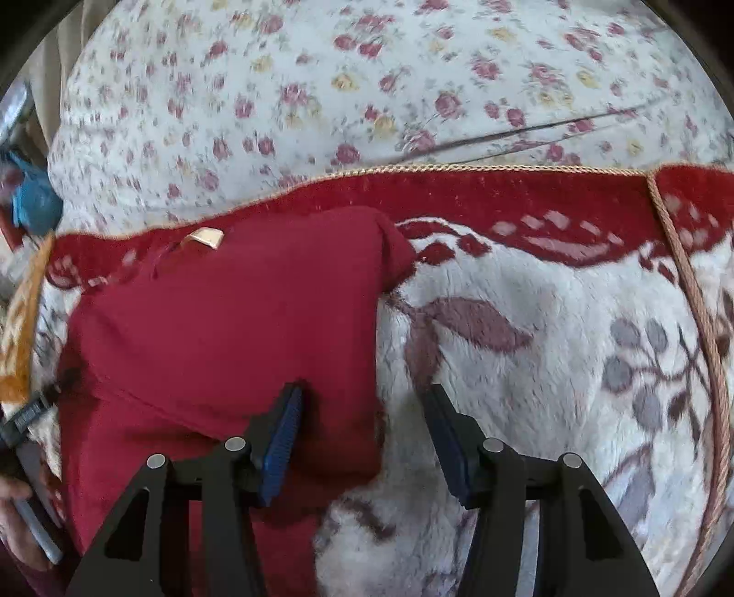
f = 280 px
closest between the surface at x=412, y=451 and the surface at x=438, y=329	The surface at x=412, y=451.
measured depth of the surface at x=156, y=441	5.0 inches.
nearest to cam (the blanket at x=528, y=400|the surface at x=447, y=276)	The blanket at x=528, y=400.
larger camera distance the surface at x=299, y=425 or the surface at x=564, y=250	The surface at x=564, y=250.
